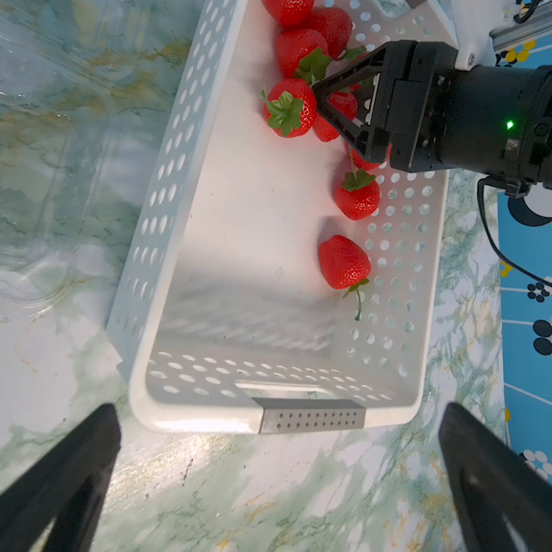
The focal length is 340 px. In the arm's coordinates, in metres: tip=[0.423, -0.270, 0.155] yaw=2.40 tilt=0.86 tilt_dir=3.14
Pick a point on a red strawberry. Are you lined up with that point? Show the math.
Red strawberry: at (289, 105)
Spot straight below the gripper: (121, 335)
Gap right in the image ≈ 0.096 m
Gap up in the image ≈ 0.141 m
Image right, in the arm's axes = (cos(yaw), sin(yaw)) = (cos(2.40), sin(2.40)) = (-0.737, 0.675)
Image up, in the arm's axes = (-sin(yaw), cos(yaw)) = (-0.675, -0.737)
Move = gap right × image right + gap up × image up = 0.096 × (-0.737, 0.675) + 0.141 × (-0.675, -0.737) = (-0.166, -0.039) m
Target = tip + move = (0.423, -0.270) + (-0.166, -0.039) = (0.257, -0.309) m
Length of the move = √((-0.166)² + (-0.039)²) = 0.171 m
Lined up (within 0.02 m)? 0.171 ≥ 0.02, so no
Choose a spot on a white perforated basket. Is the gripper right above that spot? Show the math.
White perforated basket: at (248, 351)
Spot straight below the gripper: (121, 335)
Gap right in the image ≈ 0.090 m
Gap up in the image ≈ -0.024 m
Image right, in the arm's axes = (cos(yaw), sin(yaw)) = (cos(2.40), sin(2.40)) = (-0.737, 0.675)
Image up, in the arm's axes = (-sin(yaw), cos(yaw)) = (-0.675, -0.737)
Move = gap right × image right + gap up × image up = 0.090 × (-0.737, 0.675) + (-0.024) × (-0.675, -0.737) = (-0.050, 0.078) m
Target = tip + move = (0.423, -0.270) + (-0.050, 0.078) = (0.373, -0.192) m
Length of the move = √((-0.050)² + 0.078²) = 0.093 m
Lined up (within 0.02 m)? 0.093 ≥ 0.02, so no
